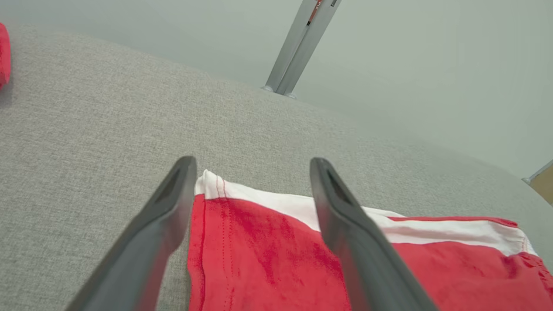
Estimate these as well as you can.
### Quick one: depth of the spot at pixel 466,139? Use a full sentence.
The photo places the spot at pixel 466,139 at a depth of 93.2 centimetres.

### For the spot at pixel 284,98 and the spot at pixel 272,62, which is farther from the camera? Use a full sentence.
Comparing how far the spot at pixel 284,98 and the spot at pixel 272,62 are from the camera, the farther is the spot at pixel 272,62.

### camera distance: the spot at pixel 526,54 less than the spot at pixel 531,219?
no

